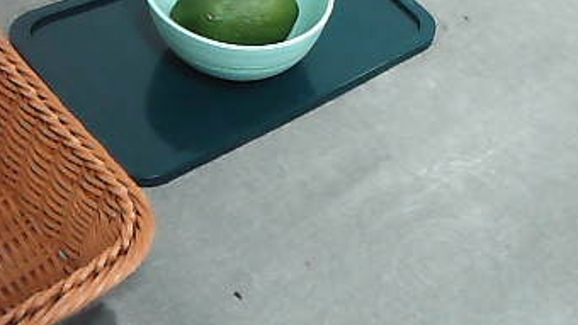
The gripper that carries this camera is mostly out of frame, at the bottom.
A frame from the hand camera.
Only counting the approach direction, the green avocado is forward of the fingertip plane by 39.2 centimeters.
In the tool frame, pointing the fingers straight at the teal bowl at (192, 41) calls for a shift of 11.9 centimeters to the left and 4.1 centimeters down.
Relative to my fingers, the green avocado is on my left.
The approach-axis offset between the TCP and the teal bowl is 35.8 centimeters.
